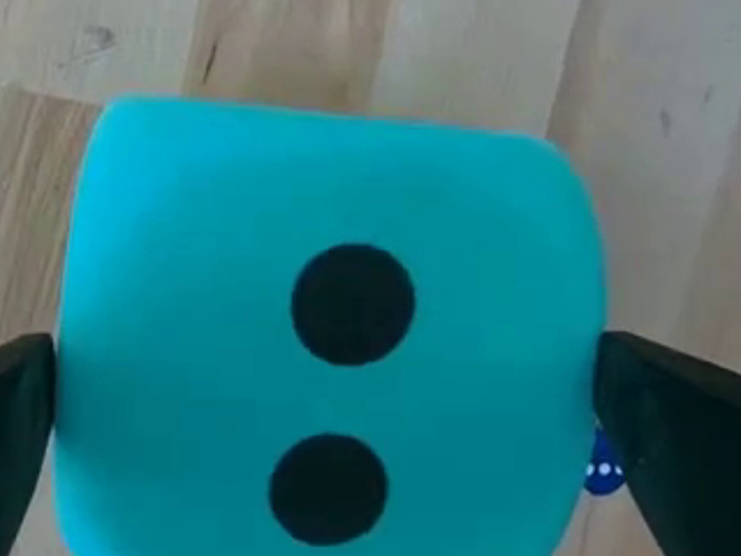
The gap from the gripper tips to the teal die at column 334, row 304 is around 11 millimeters.
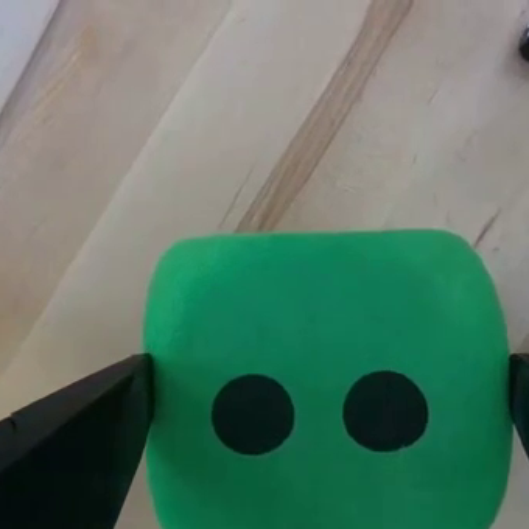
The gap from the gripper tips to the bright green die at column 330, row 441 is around 14 millimeters.
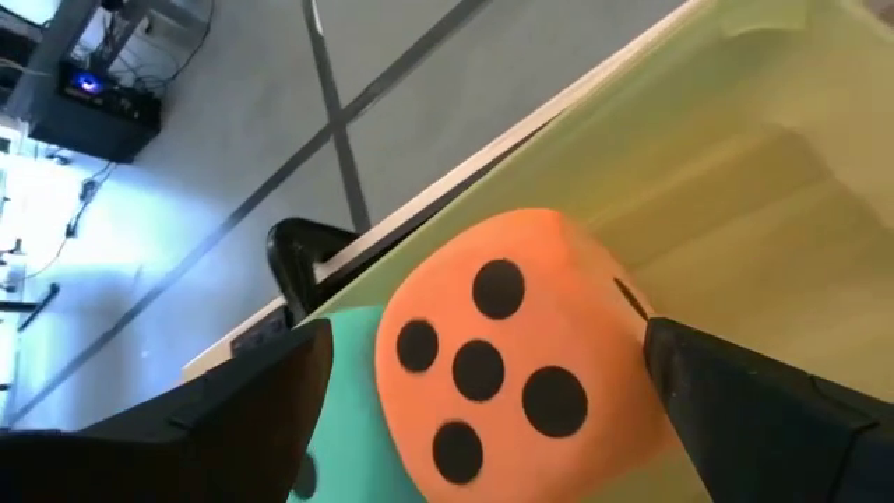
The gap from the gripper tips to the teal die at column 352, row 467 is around 72 millimeters.
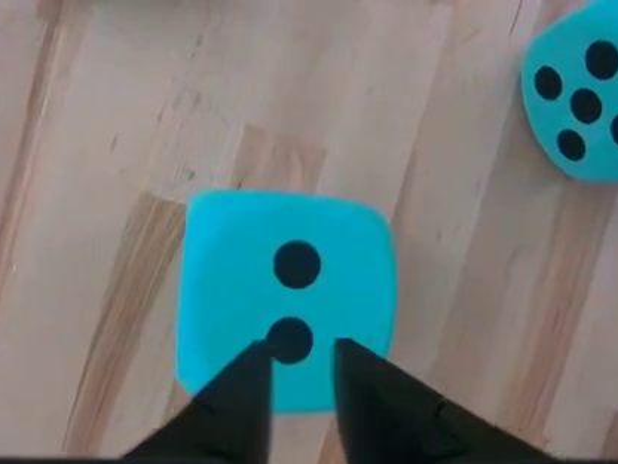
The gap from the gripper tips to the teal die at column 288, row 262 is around 62 millimeters.
